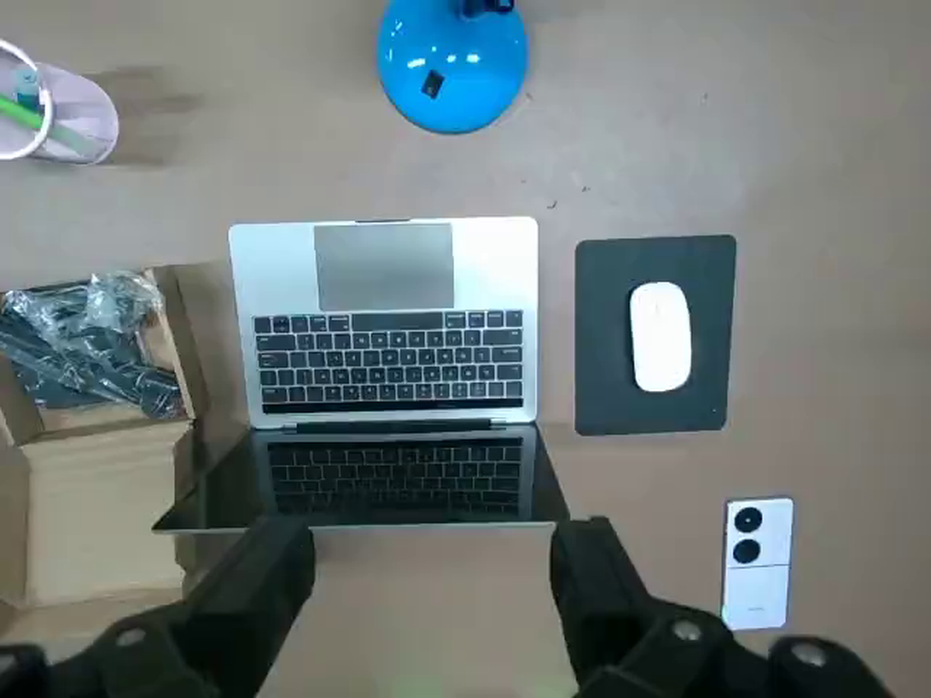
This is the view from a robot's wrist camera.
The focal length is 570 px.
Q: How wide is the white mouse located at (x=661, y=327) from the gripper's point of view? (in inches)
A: Roughly 2.2 inches
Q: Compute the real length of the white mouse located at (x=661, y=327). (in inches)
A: Roughly 4.4 inches
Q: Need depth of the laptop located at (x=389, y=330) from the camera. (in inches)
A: Roughly 22.8 inches
